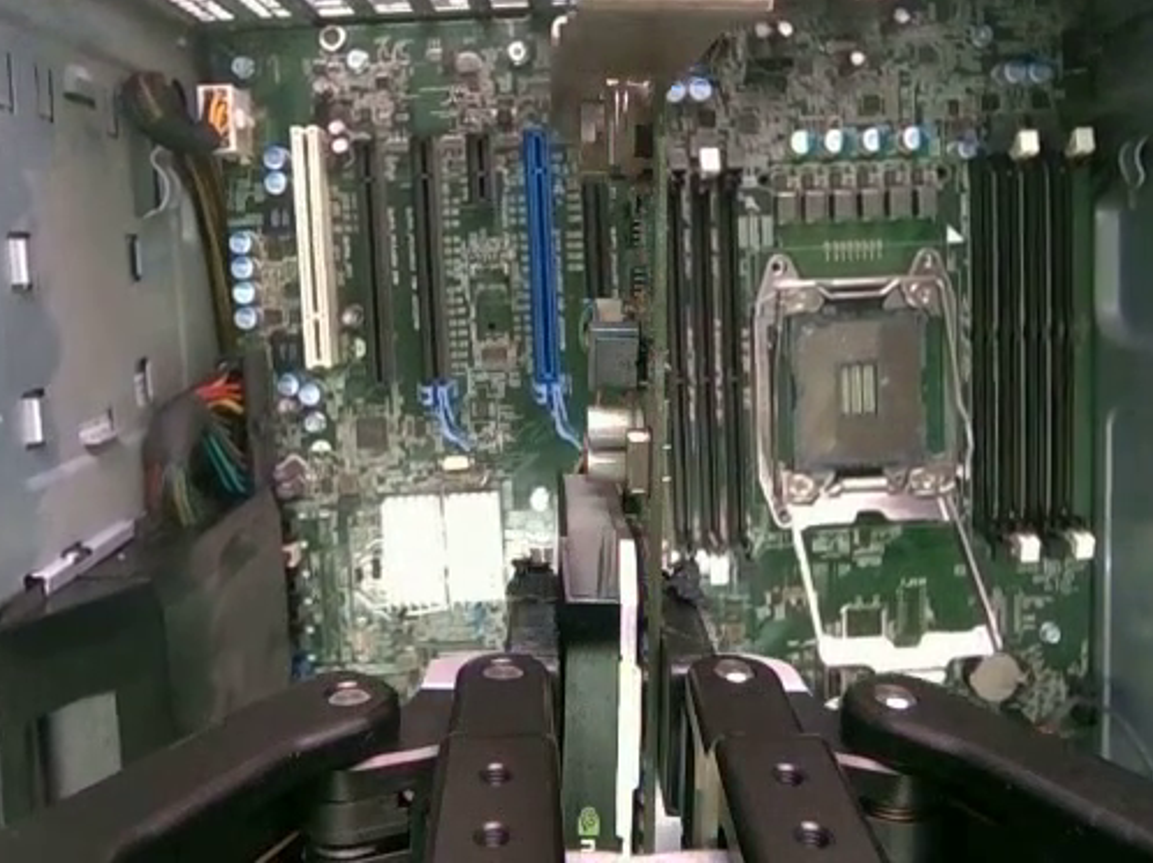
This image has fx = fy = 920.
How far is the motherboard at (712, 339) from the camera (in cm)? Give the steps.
Physical size ~ 30.4 cm
Opposite edges: (272, 354), (1086, 328)
Size in pixels = sqrt((1086 - 272)**2 + (354 - 328)**2) = 814 px
Depth = focal length * physical size / size in pixels = 920 * 30.4 / 814 = 34.4 cm
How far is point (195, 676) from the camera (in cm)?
24.5
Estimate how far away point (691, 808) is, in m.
0.10
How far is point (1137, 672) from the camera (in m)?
0.33
